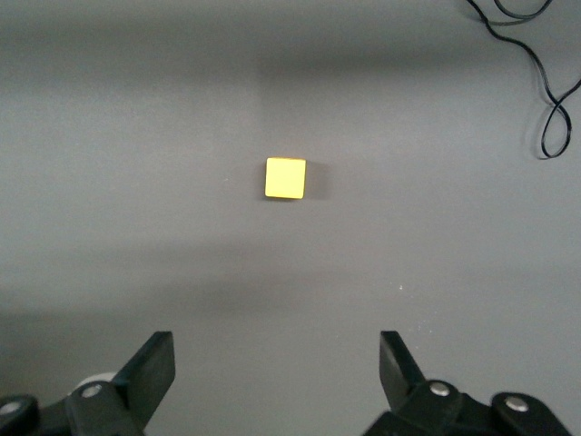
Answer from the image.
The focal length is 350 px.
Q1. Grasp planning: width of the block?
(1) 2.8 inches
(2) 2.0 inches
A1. 2

